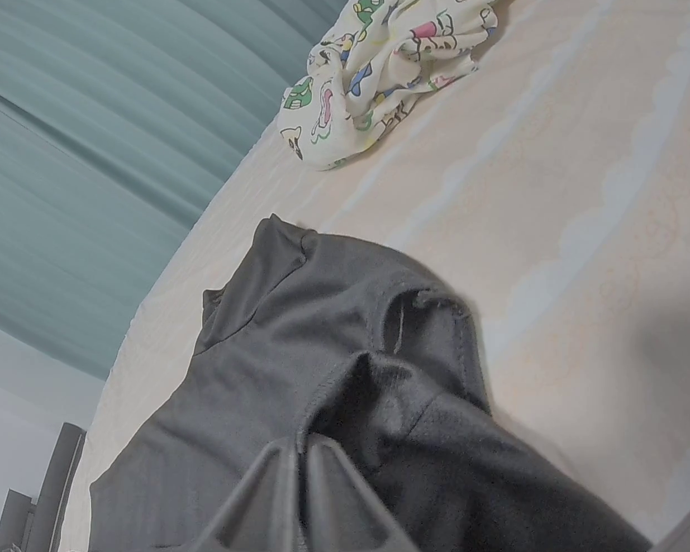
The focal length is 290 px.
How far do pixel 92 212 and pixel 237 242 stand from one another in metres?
1.493

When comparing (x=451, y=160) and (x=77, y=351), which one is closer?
(x=451, y=160)

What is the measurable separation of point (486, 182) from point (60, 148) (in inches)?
71.14

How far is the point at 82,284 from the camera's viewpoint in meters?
1.385

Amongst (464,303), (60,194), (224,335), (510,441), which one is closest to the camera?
(510,441)

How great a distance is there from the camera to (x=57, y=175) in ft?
3.346

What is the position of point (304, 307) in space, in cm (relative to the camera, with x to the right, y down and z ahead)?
(-2.5, 1.9, 17.5)

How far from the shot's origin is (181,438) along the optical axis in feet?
0.622

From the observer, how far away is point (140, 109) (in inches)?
41.14

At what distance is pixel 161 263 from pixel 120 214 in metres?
0.379

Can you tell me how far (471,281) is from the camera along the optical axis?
0.383ft

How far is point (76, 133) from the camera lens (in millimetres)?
967

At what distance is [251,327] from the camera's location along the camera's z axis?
218 mm

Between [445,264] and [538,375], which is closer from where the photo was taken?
[538,375]

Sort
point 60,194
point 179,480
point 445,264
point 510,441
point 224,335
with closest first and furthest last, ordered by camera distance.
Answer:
1. point 510,441
2. point 445,264
3. point 179,480
4. point 224,335
5. point 60,194

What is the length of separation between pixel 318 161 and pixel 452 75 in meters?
0.138

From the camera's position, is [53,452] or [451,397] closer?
[451,397]

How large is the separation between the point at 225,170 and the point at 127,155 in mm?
520

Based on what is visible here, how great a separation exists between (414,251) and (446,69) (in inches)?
6.46

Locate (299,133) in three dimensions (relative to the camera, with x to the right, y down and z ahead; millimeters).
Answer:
(-41, -138, 263)

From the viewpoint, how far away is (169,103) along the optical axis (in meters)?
1.083

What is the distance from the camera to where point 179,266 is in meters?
0.788

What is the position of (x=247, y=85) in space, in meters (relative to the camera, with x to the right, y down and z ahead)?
(-0.425, -0.906, 1.173)
